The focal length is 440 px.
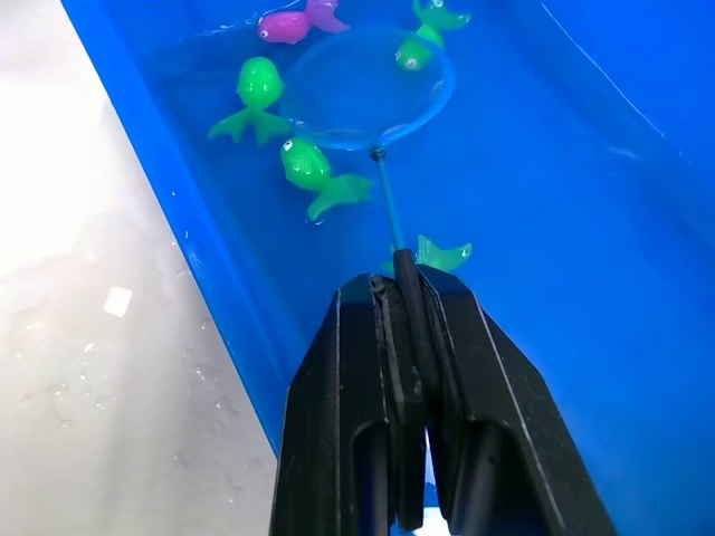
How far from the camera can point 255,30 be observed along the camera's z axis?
0.190 m

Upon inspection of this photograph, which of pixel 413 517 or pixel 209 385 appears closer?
pixel 413 517

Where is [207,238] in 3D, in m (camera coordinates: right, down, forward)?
(-0.048, -0.008, 0.139)

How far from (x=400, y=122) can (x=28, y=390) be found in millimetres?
182

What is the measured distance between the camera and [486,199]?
0.170 meters

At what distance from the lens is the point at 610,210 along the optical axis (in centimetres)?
17.3

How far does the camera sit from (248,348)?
0.106 meters

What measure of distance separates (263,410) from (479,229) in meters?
0.107

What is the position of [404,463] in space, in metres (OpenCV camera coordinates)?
(0.007, 0.028, 0.062)

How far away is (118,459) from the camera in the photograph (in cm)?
16.2

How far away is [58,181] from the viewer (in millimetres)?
207

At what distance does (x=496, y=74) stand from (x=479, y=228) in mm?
77

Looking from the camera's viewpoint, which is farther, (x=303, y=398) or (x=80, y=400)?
(x=80, y=400)

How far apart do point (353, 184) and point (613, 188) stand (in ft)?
0.351

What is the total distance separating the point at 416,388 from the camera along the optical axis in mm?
62

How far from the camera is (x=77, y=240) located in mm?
196

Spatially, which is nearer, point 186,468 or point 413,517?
point 413,517
